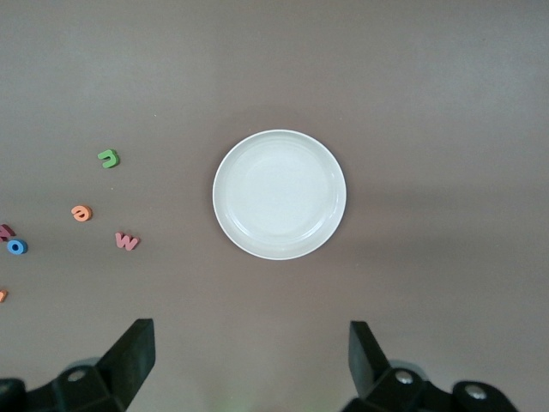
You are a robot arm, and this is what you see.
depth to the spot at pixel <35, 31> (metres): 0.46
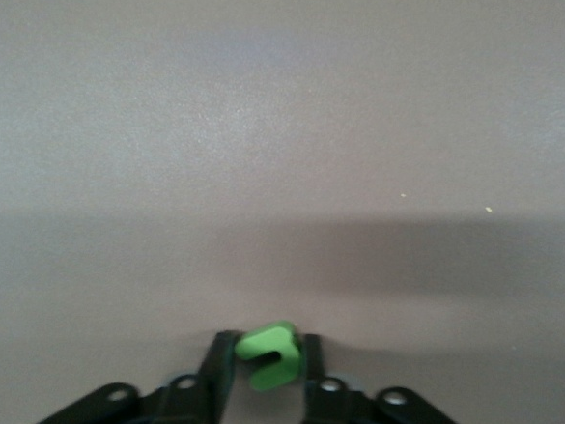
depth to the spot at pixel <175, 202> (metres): 0.16
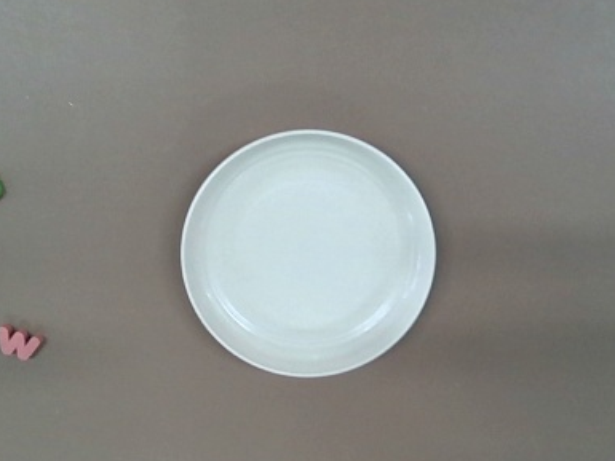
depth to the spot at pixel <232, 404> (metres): 0.53
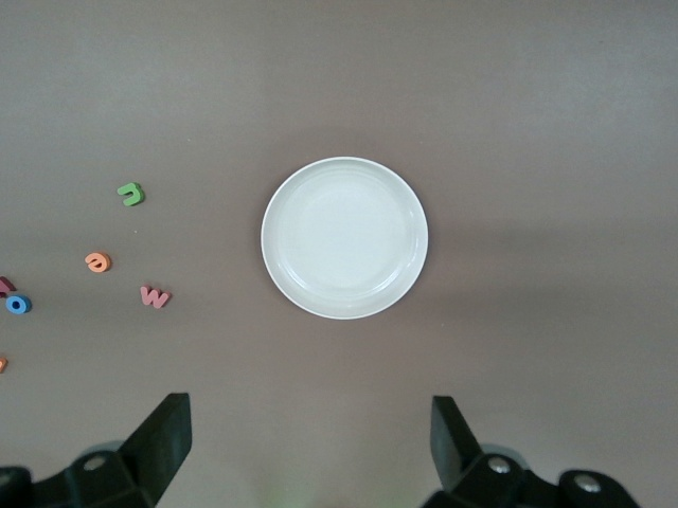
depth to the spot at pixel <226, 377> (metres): 0.56
